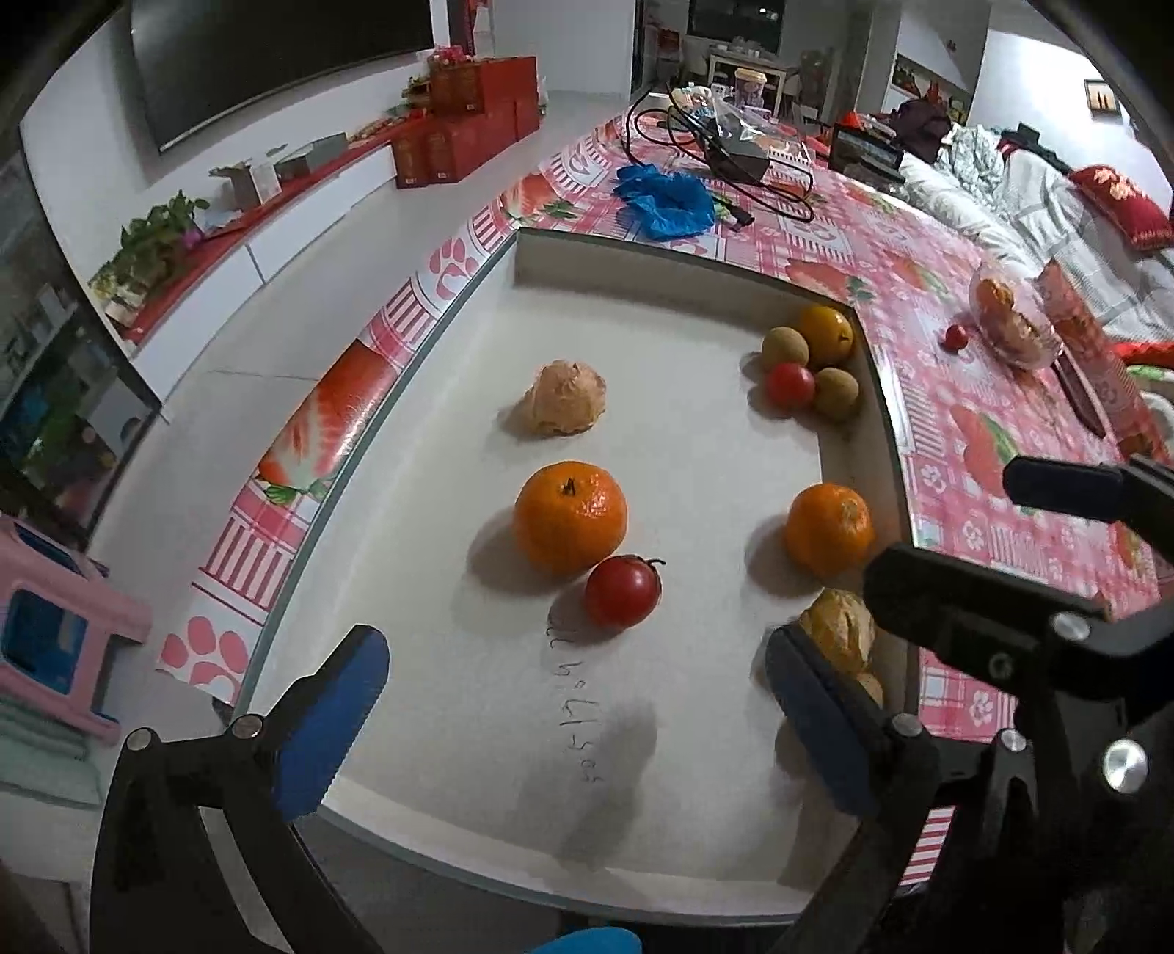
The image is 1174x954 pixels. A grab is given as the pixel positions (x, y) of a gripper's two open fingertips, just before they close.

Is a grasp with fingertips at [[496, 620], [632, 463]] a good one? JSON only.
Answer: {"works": true}

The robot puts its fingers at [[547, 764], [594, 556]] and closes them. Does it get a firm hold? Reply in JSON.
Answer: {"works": false, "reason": "finger_hits_object"}

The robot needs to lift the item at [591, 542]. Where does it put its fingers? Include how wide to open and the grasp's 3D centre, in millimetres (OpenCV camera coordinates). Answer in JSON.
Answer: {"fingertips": [[534, 612], [645, 503]], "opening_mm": 58, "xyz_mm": [6, 18, 156]}

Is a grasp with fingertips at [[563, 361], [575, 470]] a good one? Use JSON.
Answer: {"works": true}

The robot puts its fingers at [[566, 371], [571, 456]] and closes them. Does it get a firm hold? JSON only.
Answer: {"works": true}

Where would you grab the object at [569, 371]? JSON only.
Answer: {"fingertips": [[561, 358], [568, 476]]}

